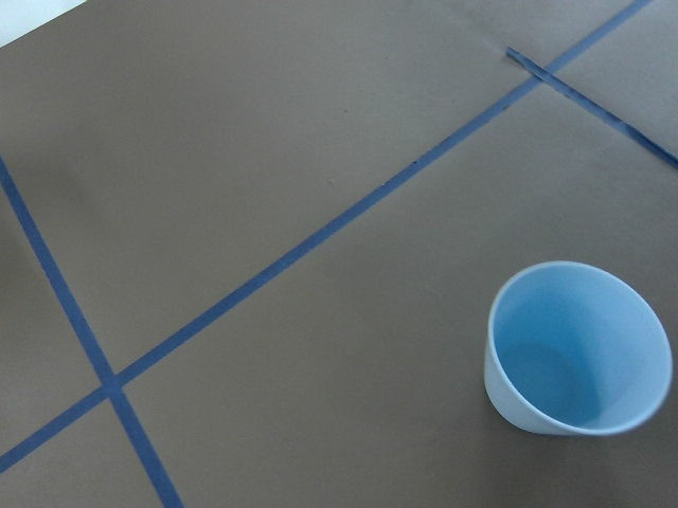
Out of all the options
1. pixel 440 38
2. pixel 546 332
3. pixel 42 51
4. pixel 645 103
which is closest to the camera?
pixel 546 332

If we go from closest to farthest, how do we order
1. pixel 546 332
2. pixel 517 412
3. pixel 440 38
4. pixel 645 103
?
1. pixel 517 412
2. pixel 546 332
3. pixel 645 103
4. pixel 440 38

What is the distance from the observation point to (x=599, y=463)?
27.2cm

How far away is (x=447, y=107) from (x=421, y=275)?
152mm

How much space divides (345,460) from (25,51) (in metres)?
0.504

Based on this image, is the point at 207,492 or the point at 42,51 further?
the point at 42,51

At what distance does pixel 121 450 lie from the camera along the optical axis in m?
0.305

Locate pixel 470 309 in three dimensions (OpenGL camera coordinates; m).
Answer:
(0.085, -0.034, -0.320)

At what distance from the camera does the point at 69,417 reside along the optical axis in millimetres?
318

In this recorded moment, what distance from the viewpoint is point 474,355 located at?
0.307 m

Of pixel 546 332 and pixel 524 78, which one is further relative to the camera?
pixel 524 78

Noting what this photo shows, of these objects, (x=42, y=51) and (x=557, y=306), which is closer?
(x=557, y=306)

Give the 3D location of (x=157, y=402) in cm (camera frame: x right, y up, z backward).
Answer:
(-11.7, -9.4, -31.5)

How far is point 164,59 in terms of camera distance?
46.4 centimetres

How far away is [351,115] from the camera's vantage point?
0.406 m

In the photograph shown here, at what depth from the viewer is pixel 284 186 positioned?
381 mm

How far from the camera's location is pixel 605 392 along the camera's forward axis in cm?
25.9

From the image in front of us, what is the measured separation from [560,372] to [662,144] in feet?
0.646

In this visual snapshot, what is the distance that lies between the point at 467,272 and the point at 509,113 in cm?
14.4

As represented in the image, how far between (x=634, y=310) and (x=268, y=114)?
309mm

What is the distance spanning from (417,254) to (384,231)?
30 millimetres

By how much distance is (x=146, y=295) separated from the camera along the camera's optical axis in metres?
0.352

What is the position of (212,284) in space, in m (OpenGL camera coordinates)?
(-0.090, -0.019, -0.350)
